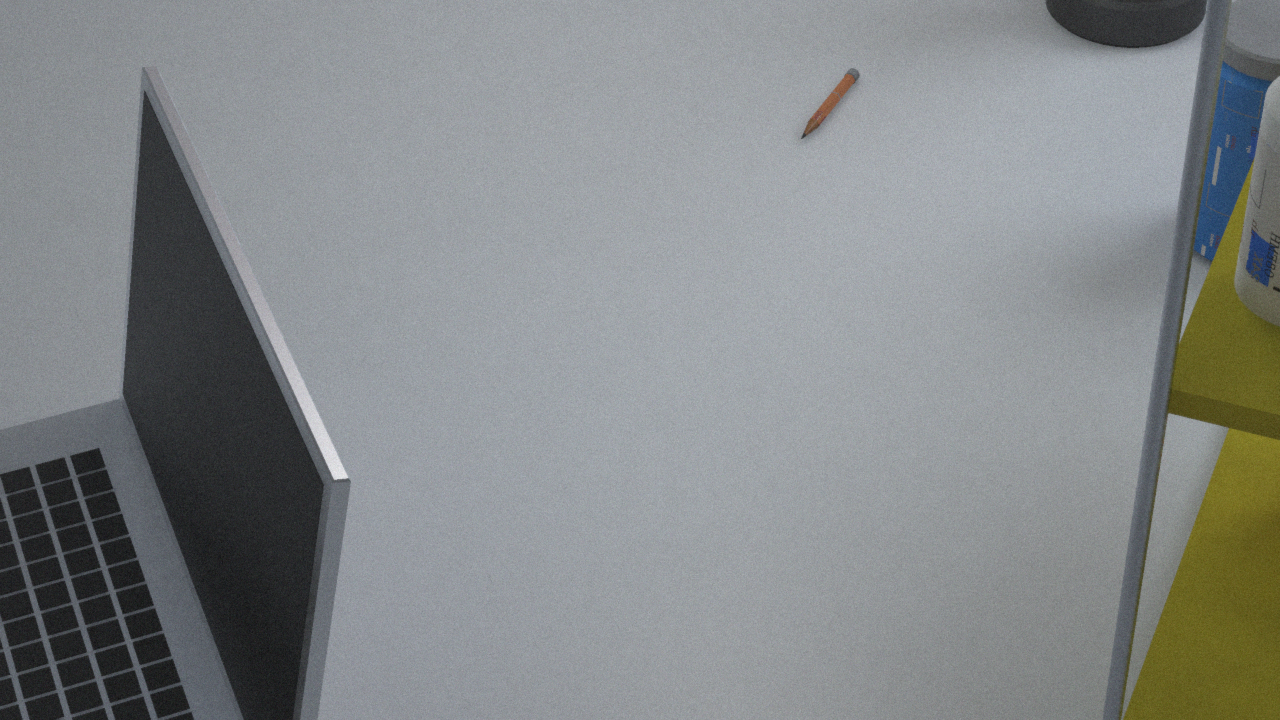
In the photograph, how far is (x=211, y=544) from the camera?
1161mm

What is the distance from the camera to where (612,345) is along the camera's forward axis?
1.377 m

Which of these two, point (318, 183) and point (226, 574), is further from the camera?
point (318, 183)

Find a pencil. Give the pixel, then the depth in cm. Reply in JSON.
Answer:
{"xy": [831, 101], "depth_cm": 155.5}

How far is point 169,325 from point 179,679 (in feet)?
0.585

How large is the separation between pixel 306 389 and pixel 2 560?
0.299 m

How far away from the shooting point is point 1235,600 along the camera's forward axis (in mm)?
1189

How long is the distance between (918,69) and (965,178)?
129mm

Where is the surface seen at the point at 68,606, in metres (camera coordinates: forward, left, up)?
(1.204, 0.288, -0.124)

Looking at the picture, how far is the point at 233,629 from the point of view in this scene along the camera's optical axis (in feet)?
3.724

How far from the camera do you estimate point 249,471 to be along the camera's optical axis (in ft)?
3.558

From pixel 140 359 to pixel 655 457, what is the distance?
0.281 m

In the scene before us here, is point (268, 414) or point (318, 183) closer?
point (268, 414)

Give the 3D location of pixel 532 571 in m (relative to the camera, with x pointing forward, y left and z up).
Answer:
(1.234, 0.056, -0.109)

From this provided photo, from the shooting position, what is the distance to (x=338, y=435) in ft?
4.334

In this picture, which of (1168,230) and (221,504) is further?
(1168,230)

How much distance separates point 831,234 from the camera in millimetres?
1456

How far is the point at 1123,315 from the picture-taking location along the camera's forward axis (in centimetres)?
138.8
